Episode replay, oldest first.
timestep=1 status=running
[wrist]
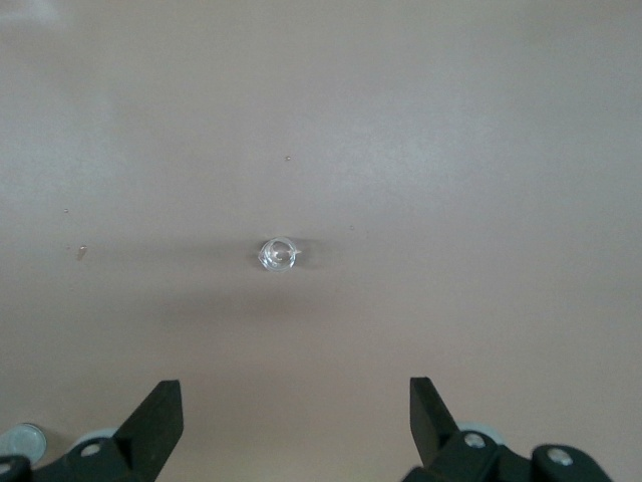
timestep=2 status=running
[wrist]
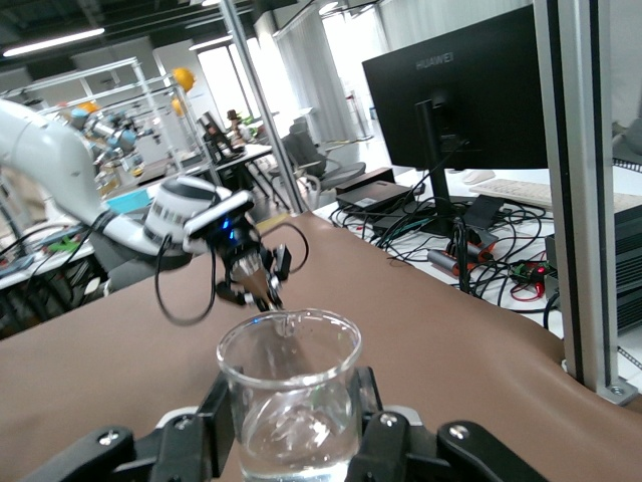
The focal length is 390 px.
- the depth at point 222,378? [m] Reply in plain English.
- Somewhere near 0.143 metres.
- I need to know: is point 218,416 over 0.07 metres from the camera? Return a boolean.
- True
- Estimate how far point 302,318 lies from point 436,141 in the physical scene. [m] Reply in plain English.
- Just about 0.841 metres.
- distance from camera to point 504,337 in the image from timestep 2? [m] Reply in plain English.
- That's 0.580 metres.
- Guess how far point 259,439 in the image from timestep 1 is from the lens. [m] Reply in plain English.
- Roughly 0.671 metres from the viewpoint.
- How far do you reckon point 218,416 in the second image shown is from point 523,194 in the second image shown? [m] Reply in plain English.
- My estimate is 1.079 metres.
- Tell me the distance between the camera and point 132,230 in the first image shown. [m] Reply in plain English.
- Point 132,230 in the first image shown sits about 0.627 metres away.
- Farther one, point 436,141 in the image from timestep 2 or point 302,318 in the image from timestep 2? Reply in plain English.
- The farther one is point 436,141 in the image from timestep 2.
